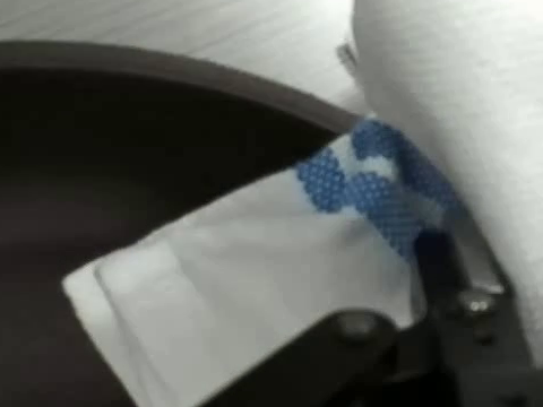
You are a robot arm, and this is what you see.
Prompt: How far back from the lens is pixel x=206, y=91? Round it.
Response: 21 centimetres.

Prompt: How far back from the lens is pixel x=157, y=103? Round it.
Response: 21 centimetres.

Prompt: How far back from the lens is pixel x=249, y=330? Round it.
Response: 19 centimetres.

Prompt: How far back from the lens is pixel x=177, y=391? Round it.
Response: 20 centimetres.

Prompt: How far back from the lens is pixel x=60, y=374? Round it.
Response: 22 centimetres.

Prompt: How far back from the lens is pixel x=384, y=247? Round it.
Response: 18 centimetres.

